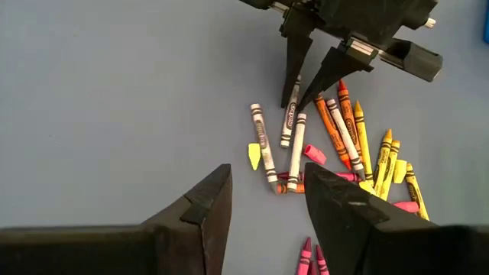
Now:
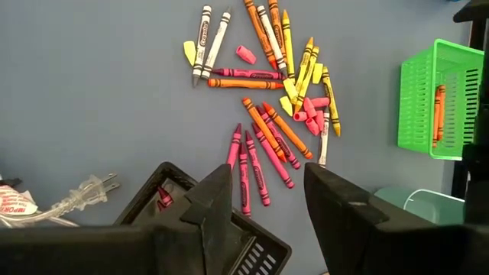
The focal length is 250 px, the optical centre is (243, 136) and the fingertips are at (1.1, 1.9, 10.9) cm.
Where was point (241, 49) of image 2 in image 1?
[311, 149]
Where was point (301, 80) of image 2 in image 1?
[381, 182]
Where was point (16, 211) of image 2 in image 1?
out of view
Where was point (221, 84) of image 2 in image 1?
[289, 190]
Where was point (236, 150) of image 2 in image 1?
[305, 273]
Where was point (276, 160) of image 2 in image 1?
out of view
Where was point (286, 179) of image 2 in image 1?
out of view
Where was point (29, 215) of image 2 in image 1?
out of view
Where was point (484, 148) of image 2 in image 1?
out of view
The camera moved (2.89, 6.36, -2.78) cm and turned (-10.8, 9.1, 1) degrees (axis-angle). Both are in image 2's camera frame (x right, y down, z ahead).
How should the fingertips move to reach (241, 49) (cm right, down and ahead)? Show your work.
Match in image 1: (311, 149)
Lens distortion: small
Corrected for the turn = (311, 149) rotated by (10.8, -9.1, -1) degrees = (270, 101)
Disparity in y = 101 - 49 = 52 px
Pixels from centre = 101 - 136 = -35 px
Depth = (focal length · move down - pixels from centre · move ahead) / disparity = (250 · 6.36 - (-35) · (-2.78)) / 52 = (1590 - 97.3) / 52 = 1492.7 / 52 = 28.7 cm
Right of the camera ≈ -0.1 cm
Down from the camera ≈ -10.1 cm
Offset = (right, down, depth) - fingertips = (-0.1, -10.1, 28.7) - (1.1, 1.9, 10.9) = (-1.2, -12.0, 17.8) cm
Would closing now pinch that exact spot? no
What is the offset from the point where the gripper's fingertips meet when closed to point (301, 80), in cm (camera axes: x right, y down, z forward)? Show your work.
Match in image 1: (381, 182)
Lens distortion: small
Corrected for the turn = (381, 182) rotated by (10.8, -9.1, -1) degrees = (332, 131)
Disparity in y = 131 - 80 = 51 px
Pixels from centre = 131 - 136 = -5 px
Depth = (focal length · move down - pixels from centre · move ahead) / disparity = (250 · 6.36 - (-5) · (-2.78)) / 51 = (1590 - 13.9) / 51 = 1576.1 / 51 = 30.9 cm
Right of the camera = (x - centre x) · depth / focal length = (301 - 243) · 30.9 / 250 = 7.2 cm
Down from the camera = (y - centre y) · depth / focal length = (80 - 136) · 30.9 / 250 = -6.9 cm
Offset = (right, down, depth) - fingertips = (7.2, -6.9, 30.9) - (1.1, 1.9, 10.9) = (6.1, -8.8, 20.0) cm
Would closing now pinch that exact spot? no
